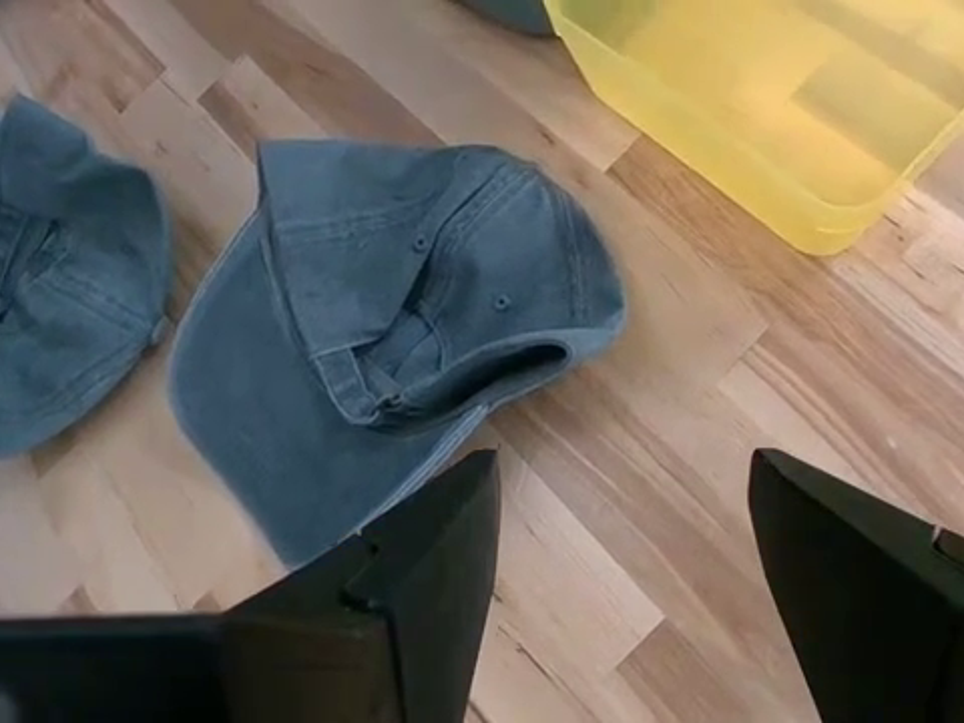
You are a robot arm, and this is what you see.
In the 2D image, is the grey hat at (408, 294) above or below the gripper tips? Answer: above
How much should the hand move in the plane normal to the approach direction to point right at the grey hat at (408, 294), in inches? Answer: left: 3.8 inches, down: 1.1 inches
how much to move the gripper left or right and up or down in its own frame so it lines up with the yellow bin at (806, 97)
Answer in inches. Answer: right: 4.2 inches, up: 2.7 inches
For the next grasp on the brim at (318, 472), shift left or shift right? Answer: left
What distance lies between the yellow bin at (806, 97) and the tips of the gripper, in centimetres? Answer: 29.0 centimetres
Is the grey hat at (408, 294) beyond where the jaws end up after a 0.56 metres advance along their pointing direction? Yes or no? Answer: no
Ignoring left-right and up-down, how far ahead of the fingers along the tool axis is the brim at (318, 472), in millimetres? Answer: 188 millimetres
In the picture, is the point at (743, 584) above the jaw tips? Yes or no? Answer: no
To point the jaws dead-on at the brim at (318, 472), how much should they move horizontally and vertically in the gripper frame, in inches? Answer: left: 5.5 inches, down: 4.3 inches
